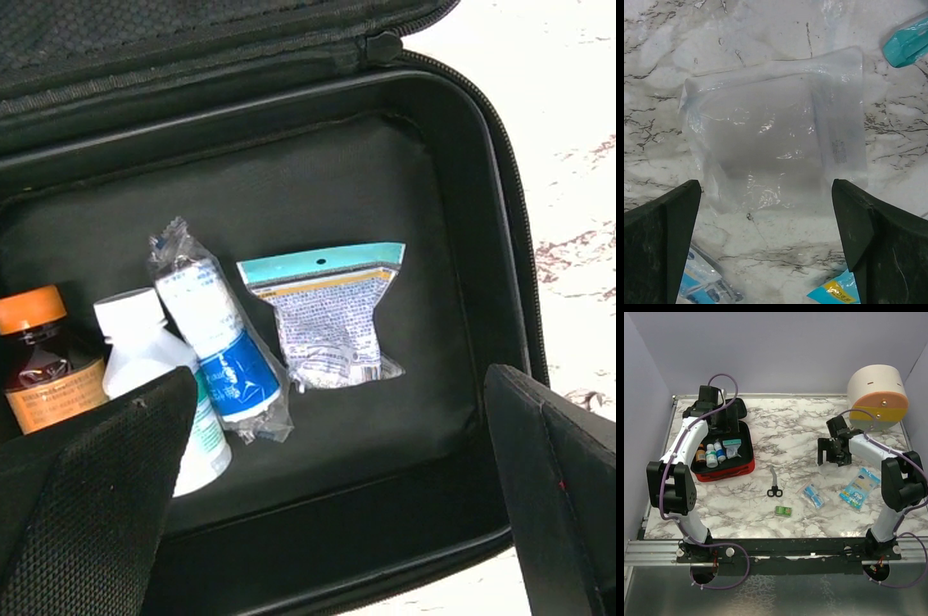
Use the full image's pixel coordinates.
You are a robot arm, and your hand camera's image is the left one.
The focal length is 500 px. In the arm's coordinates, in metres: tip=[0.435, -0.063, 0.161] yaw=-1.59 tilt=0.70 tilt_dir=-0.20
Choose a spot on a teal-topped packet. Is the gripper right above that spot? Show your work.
Teal-topped packet: pixel (326, 320)
Going straight down, the gripper lands at: (318, 313)
Gap right in the image ≈ 0.004 m
Gap up in the image ≈ -0.004 m
Image right, in the arm's axes = (cos(yaw), sin(yaw)) = (cos(-1.59), sin(-1.59)) = (-0.019, -1.000)
Image up, in the arm's axes = (-sin(yaw), cos(yaw)) = (1.000, -0.019)
Move = gap right × image right + gap up × image up = 0.004 × (-0.019, -1.000) + (-0.004) × (1.000, -0.019) = (-0.004, -0.004) m
Goal = tip + move = (0.435, -0.063) + (-0.004, -0.004) = (0.431, -0.067) m
Length of the move = √((-0.004)² + (-0.004)²) = 0.006 m
Lined up (within 0.02 m)? 0.006 < 0.02, so yes
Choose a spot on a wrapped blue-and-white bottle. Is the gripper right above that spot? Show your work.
Wrapped blue-and-white bottle: pixel (217, 344)
Going straight down, the gripper lands at: (318, 313)
Gap right in the image ≈ -0.049 m
Gap up in the image ≈ -0.013 m
Image right, in the arm's axes = (cos(yaw), sin(yaw)) = (cos(-1.59), sin(-1.59)) = (-0.019, -1.000)
Image up, in the arm's axes = (-sin(yaw), cos(yaw)) = (1.000, -0.019)
Move = gap right × image right + gap up × image up = -0.049 × (-0.019, -1.000) + (-0.013) × (1.000, -0.019) = (-0.012, 0.049) m
Goal = tip + move = (0.435, -0.063) + (-0.012, 0.049) = (0.423, -0.014) m
Length of the move = √((-0.012)² + 0.049²) = 0.050 m
Lined up (within 0.02 m)? 0.050 ≥ 0.02, so no
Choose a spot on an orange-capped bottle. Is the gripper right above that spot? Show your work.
Orange-capped bottle: pixel (29, 366)
Going straight down, the gripper lands at: (318, 313)
Gap right in the image ≈ -0.133 m
Gap up in the image ≈ -0.019 m
Image right, in the arm's axes = (cos(yaw), sin(yaw)) = (cos(-1.59), sin(-1.59)) = (-0.019, -1.000)
Image up, in the arm's axes = (-sin(yaw), cos(yaw)) = (1.000, -0.019)
Move = gap right × image right + gap up × image up = -0.133 × (-0.019, -1.000) + (-0.019) × (1.000, -0.019) = (-0.016, 0.133) m
Goal = tip + move = (0.435, -0.063) + (-0.016, 0.133) = (0.419, 0.070) m
Length of the move = √((-0.016)² + 0.133²) = 0.134 m
Lined up (within 0.02 m)? 0.134 ≥ 0.02, so no
